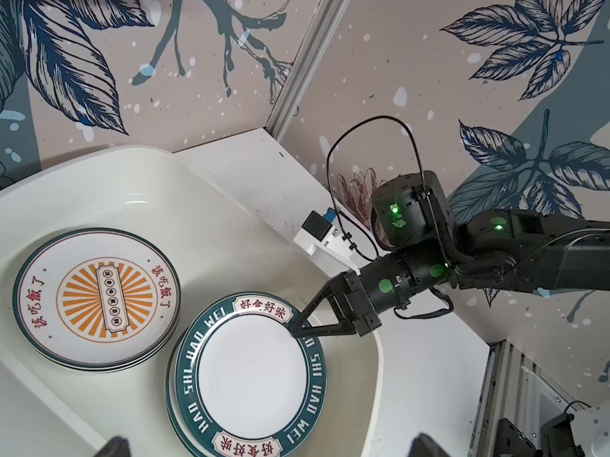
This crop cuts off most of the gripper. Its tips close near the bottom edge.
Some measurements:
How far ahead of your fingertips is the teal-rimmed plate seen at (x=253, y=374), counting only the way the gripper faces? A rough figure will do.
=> ~245 mm
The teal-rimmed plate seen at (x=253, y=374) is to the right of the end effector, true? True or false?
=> False
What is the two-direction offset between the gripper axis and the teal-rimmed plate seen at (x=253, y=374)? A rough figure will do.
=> 14 mm left and 215 mm down
